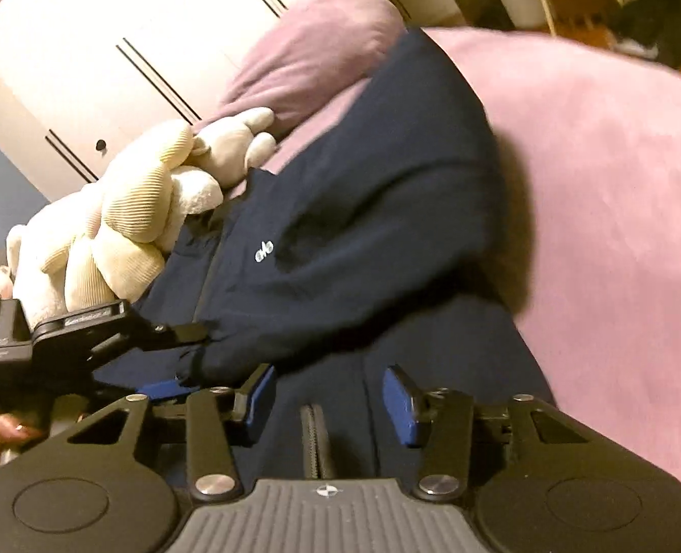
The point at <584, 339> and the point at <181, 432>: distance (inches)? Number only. 6.1
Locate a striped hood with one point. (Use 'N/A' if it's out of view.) N/A
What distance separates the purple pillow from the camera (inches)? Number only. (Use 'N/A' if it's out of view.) 27.7
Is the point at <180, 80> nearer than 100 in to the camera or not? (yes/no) yes
